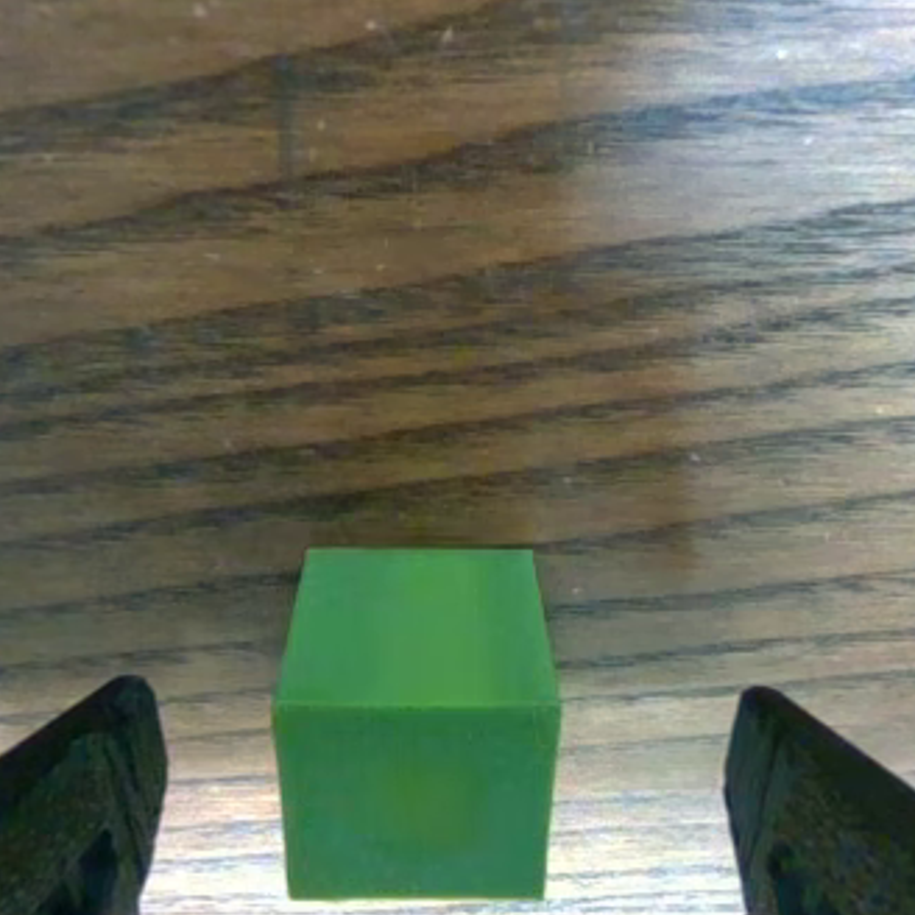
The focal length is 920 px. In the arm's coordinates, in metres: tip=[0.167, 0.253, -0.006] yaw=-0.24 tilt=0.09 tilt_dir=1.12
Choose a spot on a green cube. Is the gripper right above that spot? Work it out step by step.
Green cube: pixel (419, 737)
Spot straight below the gripper: (442, 733)
Error right in the picture ≈ -0.003 m
Error up in the picture ≈ 0.013 m
Picture right, in the arm's axes = (cos(yaw), sin(yaw)) = (cos(-0.24), sin(-0.24)) = (0.971, -0.238)
Picture up, in the arm's axes = (-sin(yaw), cos(yaw)) = (0.238, 0.971)
Move = error right × picture right + error up × picture up = -0.003 × (0.971, -0.238) + 0.013 × (0.238, 0.971) = (0.000, 0.013) m
New position = tip + move = (0.167, 0.253) + (0.000, 0.013) = (0.167, 0.266) m
Distance to move = √(0.000² + 0.013²) = 0.013 m
Lined up (within 0.02 m)? 0.013 < 0.02, so yes
